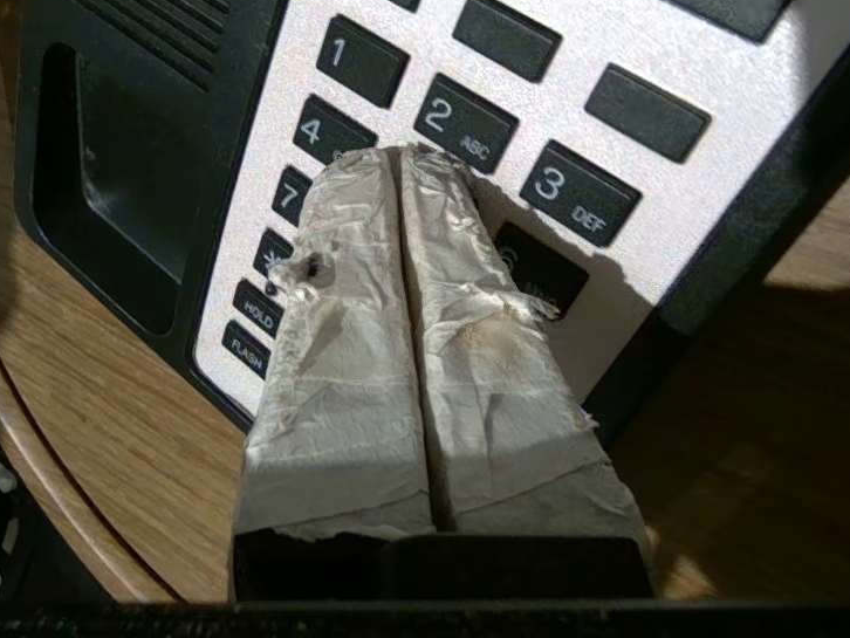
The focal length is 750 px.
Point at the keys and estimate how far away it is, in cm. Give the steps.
Location: (466, 118)
Opposite edges: (424, 102), (504, 148)
Apparent span = √((504 − 424)² + (148 − 102)²) = 92 px
True span ≈ 1.4 cm
Distance from the camera = focal length × true span ÷ apparent span = 750 × 1.4 ÷ 92 = 11.4 cm
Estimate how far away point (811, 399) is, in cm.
12.8
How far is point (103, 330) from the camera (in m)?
0.235
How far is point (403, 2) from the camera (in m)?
0.113
